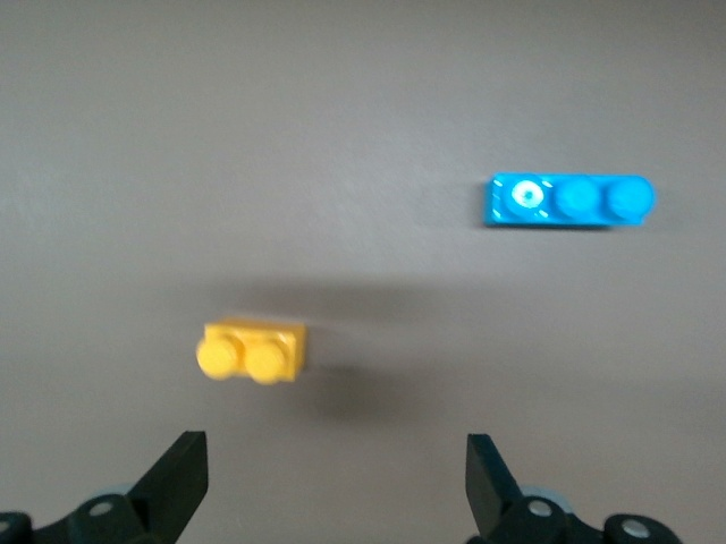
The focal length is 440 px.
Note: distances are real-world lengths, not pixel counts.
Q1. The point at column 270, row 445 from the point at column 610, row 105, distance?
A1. roughly 353 millimeters

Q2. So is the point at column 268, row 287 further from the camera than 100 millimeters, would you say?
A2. yes

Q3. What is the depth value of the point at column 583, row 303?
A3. roughly 319 millimeters

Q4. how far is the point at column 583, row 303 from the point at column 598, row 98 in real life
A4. roughly 146 millimeters

